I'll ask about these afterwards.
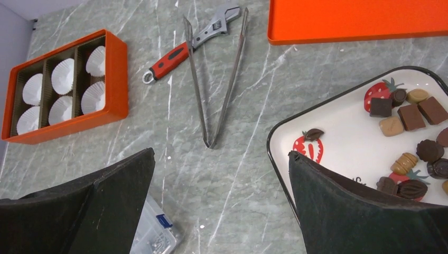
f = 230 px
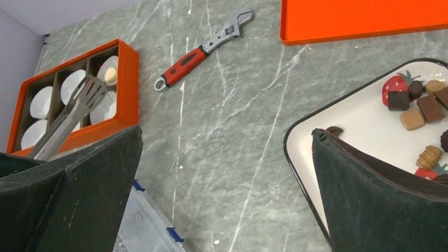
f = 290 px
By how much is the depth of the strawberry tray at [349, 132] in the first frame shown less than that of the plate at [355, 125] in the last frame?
79 millimetres
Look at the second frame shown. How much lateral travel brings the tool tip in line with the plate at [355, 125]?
right: 184 millimetres
